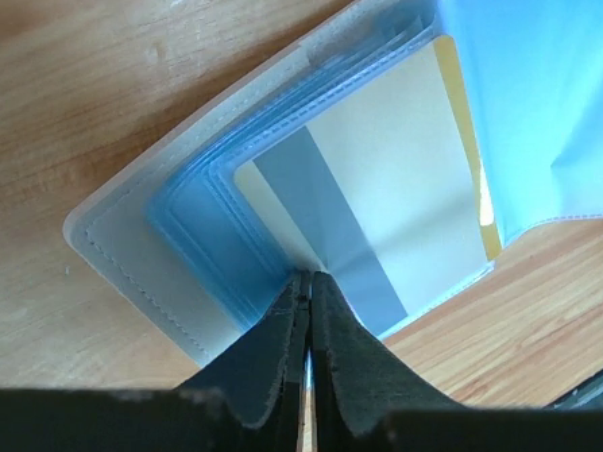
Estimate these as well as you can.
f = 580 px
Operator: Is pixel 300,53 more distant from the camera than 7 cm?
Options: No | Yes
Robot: Yes
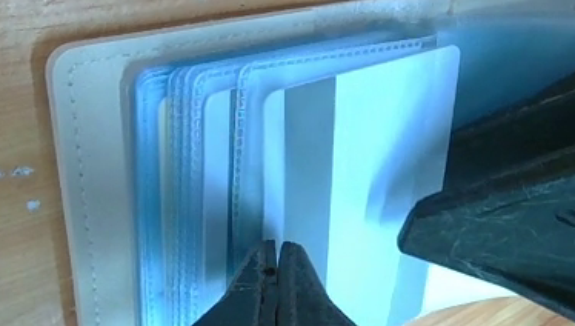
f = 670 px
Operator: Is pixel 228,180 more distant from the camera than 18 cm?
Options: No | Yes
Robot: No
